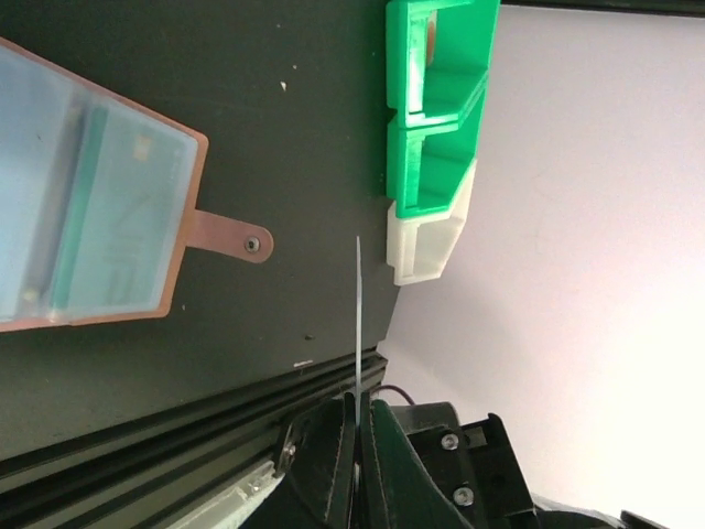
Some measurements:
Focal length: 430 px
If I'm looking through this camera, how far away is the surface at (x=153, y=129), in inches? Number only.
7.8
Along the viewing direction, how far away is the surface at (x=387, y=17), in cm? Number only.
40.1
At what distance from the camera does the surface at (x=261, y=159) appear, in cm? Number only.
29.2
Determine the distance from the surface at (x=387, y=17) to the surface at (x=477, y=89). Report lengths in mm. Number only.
157
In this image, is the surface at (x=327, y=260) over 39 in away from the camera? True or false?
False.
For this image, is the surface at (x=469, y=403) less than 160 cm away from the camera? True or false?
True.
